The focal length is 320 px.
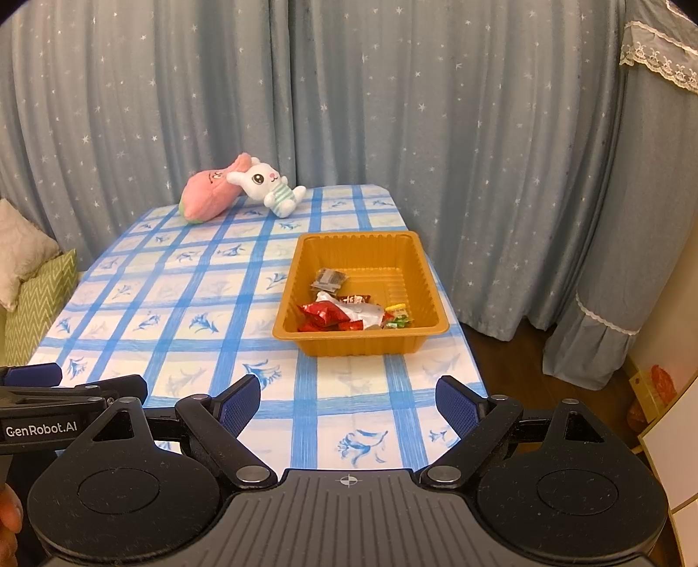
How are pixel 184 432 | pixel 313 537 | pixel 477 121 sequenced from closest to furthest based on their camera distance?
pixel 313 537
pixel 184 432
pixel 477 121

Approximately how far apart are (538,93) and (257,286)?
107.8 centimetres

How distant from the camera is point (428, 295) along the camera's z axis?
0.437 m

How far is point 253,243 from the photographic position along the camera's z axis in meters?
0.691

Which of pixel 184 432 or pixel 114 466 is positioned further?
pixel 184 432

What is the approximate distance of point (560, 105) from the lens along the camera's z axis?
2.539 feet

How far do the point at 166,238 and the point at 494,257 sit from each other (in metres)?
1.174

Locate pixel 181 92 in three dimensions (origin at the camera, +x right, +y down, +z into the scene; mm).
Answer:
(-506, -641, 753)

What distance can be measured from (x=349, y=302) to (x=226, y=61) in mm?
867

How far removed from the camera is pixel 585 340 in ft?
3.529

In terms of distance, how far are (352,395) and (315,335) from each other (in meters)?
0.085

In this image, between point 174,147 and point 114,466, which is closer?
point 114,466

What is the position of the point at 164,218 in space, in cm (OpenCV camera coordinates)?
(-54.9, -25.3, 85.3)

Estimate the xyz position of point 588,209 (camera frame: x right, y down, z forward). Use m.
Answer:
(0.971, -0.373, 1.014)

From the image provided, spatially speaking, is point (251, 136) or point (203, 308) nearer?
point (203, 308)

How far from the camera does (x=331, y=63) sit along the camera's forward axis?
0.751 m

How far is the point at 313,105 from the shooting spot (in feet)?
2.730

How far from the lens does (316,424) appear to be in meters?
0.351

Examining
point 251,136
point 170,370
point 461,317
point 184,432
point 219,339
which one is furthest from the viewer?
point 461,317

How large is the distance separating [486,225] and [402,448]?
1.078 metres

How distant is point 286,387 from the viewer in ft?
1.297

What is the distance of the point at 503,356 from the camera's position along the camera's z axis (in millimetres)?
1363

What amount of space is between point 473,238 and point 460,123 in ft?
1.570
